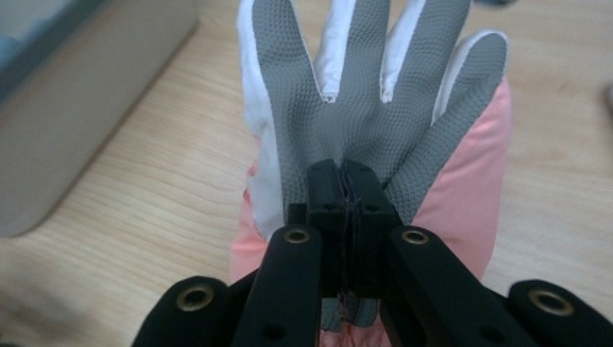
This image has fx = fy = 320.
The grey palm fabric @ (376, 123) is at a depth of 12.2 centimeters.
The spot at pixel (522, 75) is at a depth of 23.7 centimeters.
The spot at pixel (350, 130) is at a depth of 11.7 centimeters.
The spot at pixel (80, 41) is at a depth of 19.5 centimeters.
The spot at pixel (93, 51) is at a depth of 20.6 centimeters.
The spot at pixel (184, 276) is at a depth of 18.9 centimeters.
